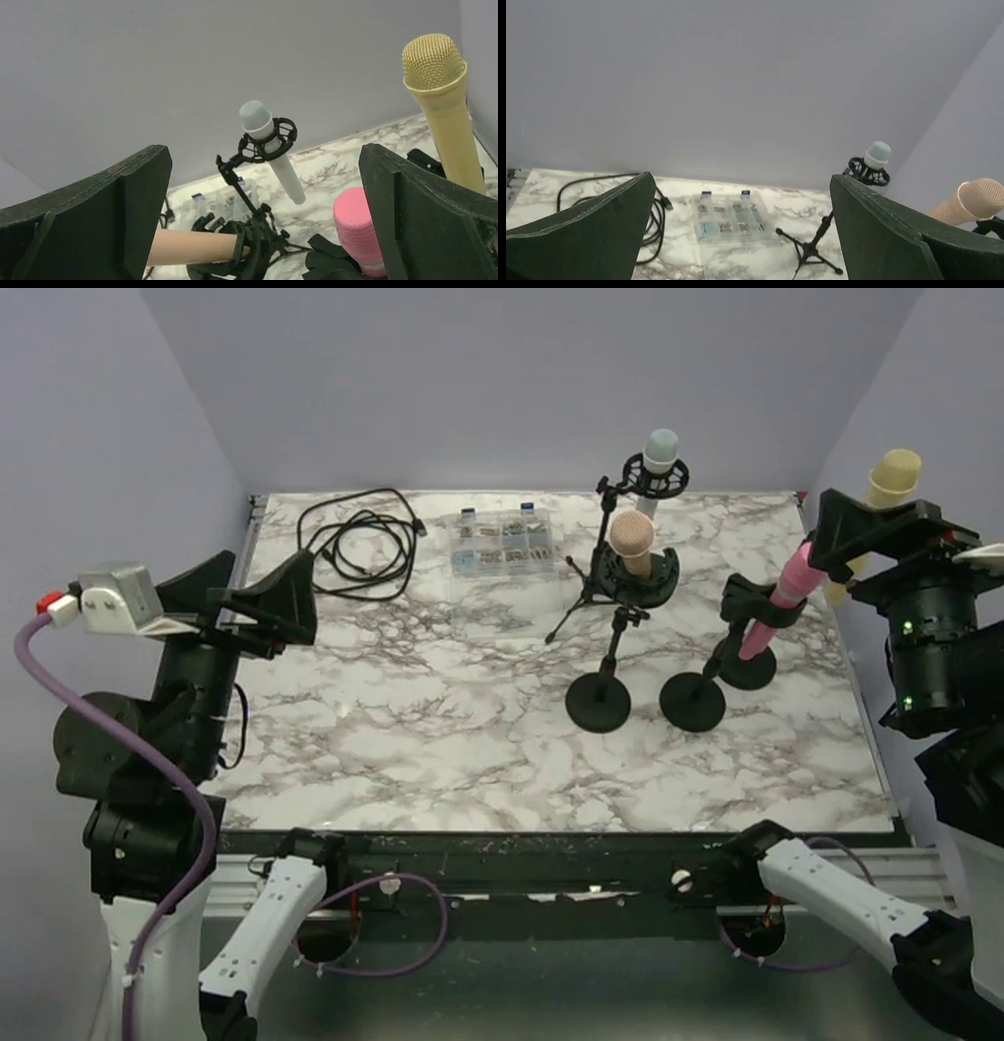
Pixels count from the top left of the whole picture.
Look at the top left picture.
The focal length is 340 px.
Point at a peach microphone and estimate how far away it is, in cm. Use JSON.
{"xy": [186, 247], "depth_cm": 34.2}
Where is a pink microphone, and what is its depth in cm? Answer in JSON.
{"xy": [359, 231], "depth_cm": 24.5}
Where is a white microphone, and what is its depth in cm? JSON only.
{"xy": [258, 119], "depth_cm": 51.4}
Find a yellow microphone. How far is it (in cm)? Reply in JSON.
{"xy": [436, 99], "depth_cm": 27.3}
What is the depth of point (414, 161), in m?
0.379
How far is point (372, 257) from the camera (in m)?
0.263
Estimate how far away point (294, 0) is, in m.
0.681
